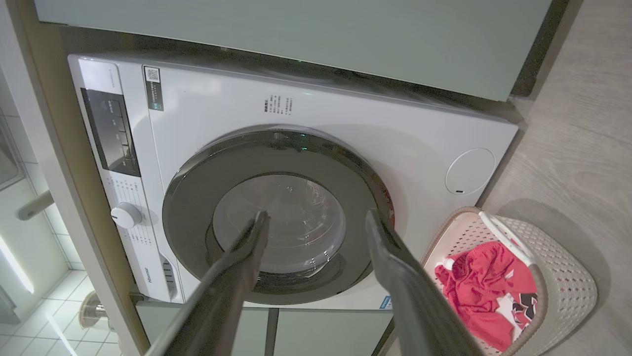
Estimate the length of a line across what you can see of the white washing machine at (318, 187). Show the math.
True size ≈ 82.8 cm
Edge pixels: (101, 175), (479, 196)
Apparent size = √((479 − 101)² + (196 − 175)²) = 379 px
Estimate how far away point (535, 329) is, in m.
0.318
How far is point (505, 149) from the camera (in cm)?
52.8
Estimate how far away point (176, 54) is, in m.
0.431
